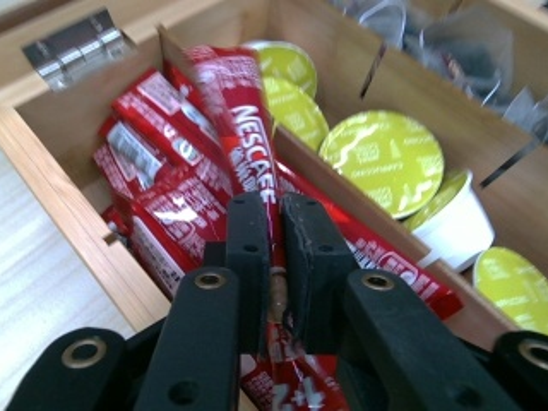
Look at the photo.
Query: the depth at the red coffee stick sachet at x=242, y=112, in m? No need to be exact.
Result: approx. 0.12 meters
Query: the surface at x=257, y=142 or the surface at x=254, y=43 nearer to camera
Result: the surface at x=257, y=142
Query: From the camera, how far is the surface at x=482, y=89, in m? No need to be exact.
Result: approx. 0.19 meters
Query: Straight-line distance, the surface at x=254, y=43 to the red coffee stick sachet at x=242, y=112, in m? No need to be exact.
Result: approx. 0.09 meters
Query: In this image, which is closer: the surface at x=96, y=276 or the surface at x=247, y=21?
Result: the surface at x=96, y=276
Query: What's the straight distance from the surface at x=247, y=21 over to the surface at x=257, y=142, in m? No need to be exact.
Result: approx. 0.11 meters
